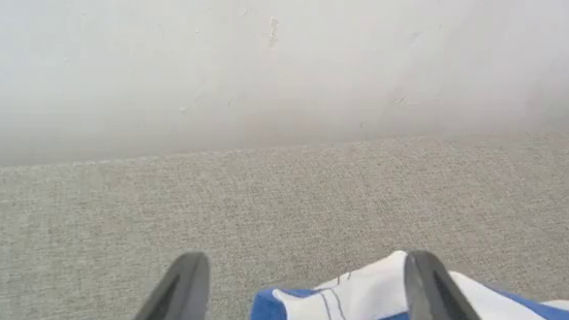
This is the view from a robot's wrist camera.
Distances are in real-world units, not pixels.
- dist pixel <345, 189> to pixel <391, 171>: 35 millimeters
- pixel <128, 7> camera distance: 325 millimeters
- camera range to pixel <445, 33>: 387 millimeters
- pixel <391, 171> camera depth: 283 millimeters
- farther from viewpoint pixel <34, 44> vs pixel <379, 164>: Pixel <34, 44>
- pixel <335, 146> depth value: 294 millimeters
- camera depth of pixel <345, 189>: 265 millimeters
